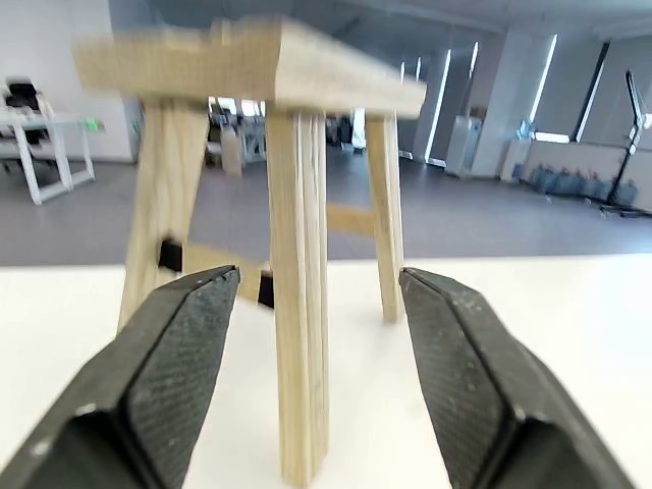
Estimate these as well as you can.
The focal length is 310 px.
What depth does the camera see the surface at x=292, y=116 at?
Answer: ~129 mm.
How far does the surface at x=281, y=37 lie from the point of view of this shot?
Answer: ~103 mm.
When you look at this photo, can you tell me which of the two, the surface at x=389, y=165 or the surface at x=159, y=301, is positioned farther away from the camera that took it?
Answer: The surface at x=389, y=165.
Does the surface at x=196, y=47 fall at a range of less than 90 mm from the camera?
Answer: No.
